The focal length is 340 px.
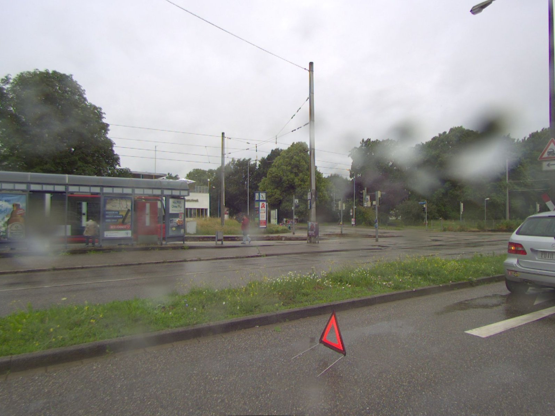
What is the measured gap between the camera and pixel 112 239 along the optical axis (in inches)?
584

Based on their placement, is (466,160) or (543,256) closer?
(543,256)

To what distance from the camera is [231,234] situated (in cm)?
2729

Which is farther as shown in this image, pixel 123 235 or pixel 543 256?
pixel 123 235

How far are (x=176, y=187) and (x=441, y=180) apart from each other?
59.6 metres

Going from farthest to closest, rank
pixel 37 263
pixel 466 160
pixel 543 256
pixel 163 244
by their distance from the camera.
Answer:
pixel 466 160 > pixel 163 244 > pixel 37 263 > pixel 543 256

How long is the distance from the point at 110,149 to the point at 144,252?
3464 centimetres

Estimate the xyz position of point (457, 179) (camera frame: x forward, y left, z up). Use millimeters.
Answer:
(60719, -31228, 4807)

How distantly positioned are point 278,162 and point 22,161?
136 ft

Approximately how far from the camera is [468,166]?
194ft

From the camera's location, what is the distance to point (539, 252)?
6.29 m

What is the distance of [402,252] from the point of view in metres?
8.68

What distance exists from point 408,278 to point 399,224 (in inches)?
1648

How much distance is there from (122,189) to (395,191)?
52.2 metres

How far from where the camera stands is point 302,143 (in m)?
70.0

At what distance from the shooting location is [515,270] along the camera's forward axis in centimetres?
640

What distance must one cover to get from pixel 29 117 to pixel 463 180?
6427 cm

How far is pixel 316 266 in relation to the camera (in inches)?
291

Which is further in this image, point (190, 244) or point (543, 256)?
point (190, 244)

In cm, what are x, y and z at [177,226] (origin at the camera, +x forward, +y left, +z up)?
(1686, 499, -90)

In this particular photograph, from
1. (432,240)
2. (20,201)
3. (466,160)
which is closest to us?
(432,240)

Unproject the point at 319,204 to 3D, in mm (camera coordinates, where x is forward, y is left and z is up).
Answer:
(78311, -9657, 825)

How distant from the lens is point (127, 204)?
15118mm
